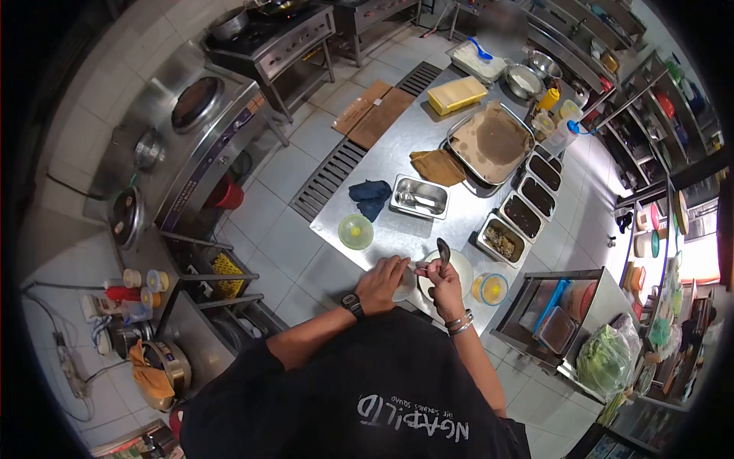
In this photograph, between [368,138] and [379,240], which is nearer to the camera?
[379,240]

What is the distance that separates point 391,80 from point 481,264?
1.633 metres

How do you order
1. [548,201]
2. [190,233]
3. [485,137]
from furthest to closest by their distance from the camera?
1. [190,233]
2. [485,137]
3. [548,201]

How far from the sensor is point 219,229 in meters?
1.475

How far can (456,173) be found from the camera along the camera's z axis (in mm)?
780

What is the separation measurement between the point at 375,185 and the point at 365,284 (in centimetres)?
35.7

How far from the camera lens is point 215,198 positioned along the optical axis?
122.4 centimetres

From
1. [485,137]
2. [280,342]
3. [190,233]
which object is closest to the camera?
[280,342]

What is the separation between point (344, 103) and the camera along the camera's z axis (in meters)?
1.641

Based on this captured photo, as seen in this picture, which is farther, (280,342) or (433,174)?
(433,174)

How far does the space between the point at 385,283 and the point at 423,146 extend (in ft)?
1.760

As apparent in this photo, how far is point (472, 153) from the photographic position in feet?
2.570

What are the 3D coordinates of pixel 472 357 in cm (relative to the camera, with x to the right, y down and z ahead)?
(19.5, 25.5, 39.5)

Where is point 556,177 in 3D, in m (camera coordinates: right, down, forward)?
(0.677, -0.199, 0.676)

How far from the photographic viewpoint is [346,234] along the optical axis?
2.271 ft

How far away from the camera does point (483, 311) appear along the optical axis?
2.279 feet

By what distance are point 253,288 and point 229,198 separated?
2.107ft

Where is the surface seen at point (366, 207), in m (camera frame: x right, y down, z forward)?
(-0.031, -0.075, 0.746)

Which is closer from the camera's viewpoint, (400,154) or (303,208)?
(400,154)

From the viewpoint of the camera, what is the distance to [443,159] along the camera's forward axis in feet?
2.532

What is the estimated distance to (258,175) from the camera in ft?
5.133

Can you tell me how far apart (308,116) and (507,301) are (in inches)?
78.67

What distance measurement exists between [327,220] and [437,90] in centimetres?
65.1
